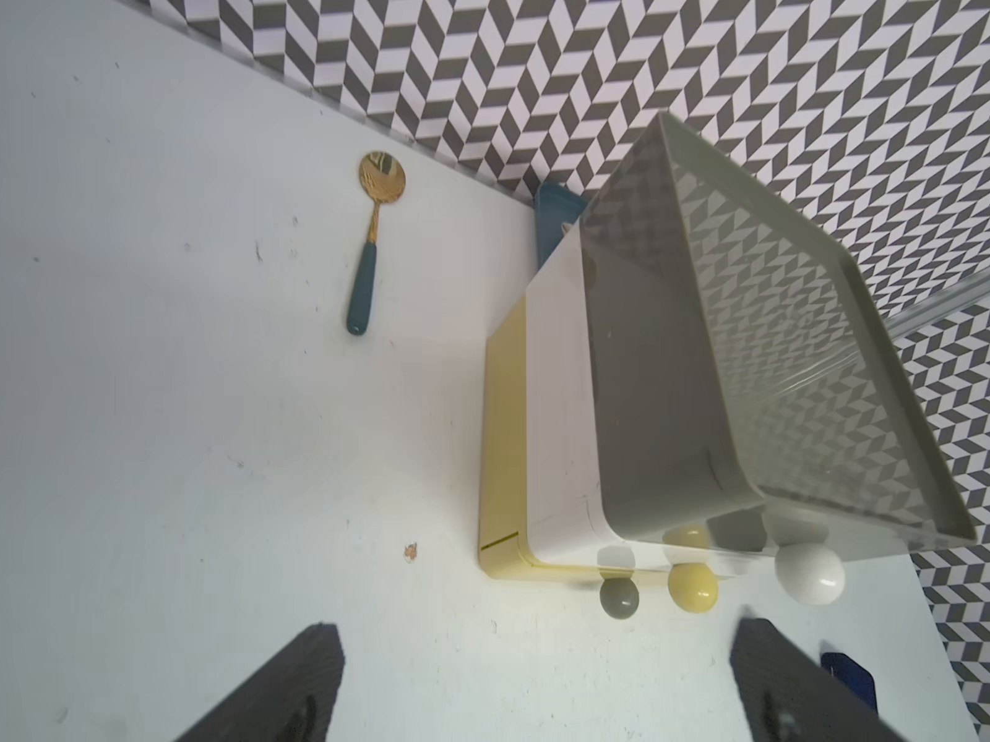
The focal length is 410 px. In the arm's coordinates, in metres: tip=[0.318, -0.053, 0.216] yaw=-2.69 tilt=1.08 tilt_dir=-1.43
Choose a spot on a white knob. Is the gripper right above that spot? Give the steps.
White knob: at (809, 567)
Where the gripper would land: (349, 645)
Gap right in the picture ≈ 0.183 m
Gap up in the picture ≈ 0.032 m
Picture right, in the arm's axes = (cos(yaw), sin(yaw)) = (cos(-2.69), sin(-2.69)) = (-0.900, -0.436)
Picture up, in the arm's axes = (-sin(yaw), cos(yaw)) = (0.436, -0.900)
Move = gap right × picture right + gap up × picture up = 0.183 × (-0.900, -0.436) + 0.032 × (0.436, -0.900) = (-0.151, -0.109) m
Goal = tip + move = (0.318, -0.053) + (-0.151, -0.109) = (0.167, -0.162) m
Distance to move = √((-0.151)² + (-0.109)²) = 0.186 m
Lined up (within 0.02 m)? 0.186 ≥ 0.02, so no
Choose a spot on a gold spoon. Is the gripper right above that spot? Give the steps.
Gold spoon: at (380, 171)
Where the gripper would land: (349, 645)
Gap right in the picture ≈ -0.049 m (measured in the arm's xy plane; from this camera angle, the point appears right of the landing spot)
Gap up in the picture ≈ 0.371 m
Picture right, in the arm's axes = (cos(yaw), sin(yaw)) = (cos(-2.69), sin(-2.69)) = (-0.900, -0.436)
Picture up, in the arm's axes = (-sin(yaw), cos(yaw)) = (0.436, -0.900)
Move = gap right × picture right + gap up × picture up = -0.049 × (-0.900, -0.436) + 0.371 × (0.436, -0.900) = (0.206, -0.313) m
Goal = tip + move = (0.318, -0.053) + (0.206, -0.313) = (0.524, -0.366) m
Distance to move = √(0.206² + (-0.313)²) = 0.375 m
Lined up (within 0.02 m)? 0.375 ≥ 0.02, so no
